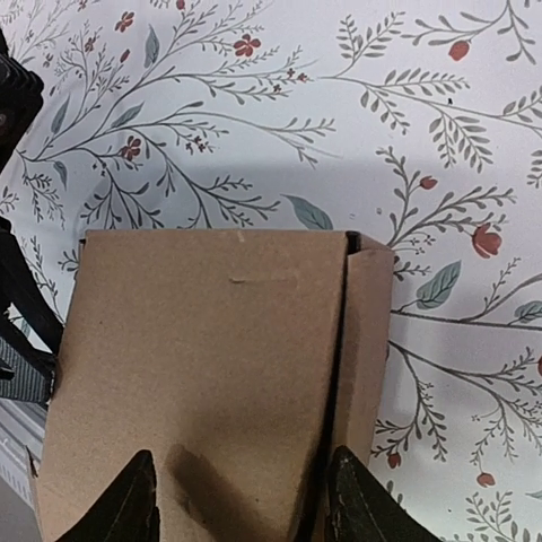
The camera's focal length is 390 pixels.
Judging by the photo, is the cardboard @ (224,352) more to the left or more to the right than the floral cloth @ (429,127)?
Left.

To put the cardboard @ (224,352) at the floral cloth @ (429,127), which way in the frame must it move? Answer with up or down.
Up.

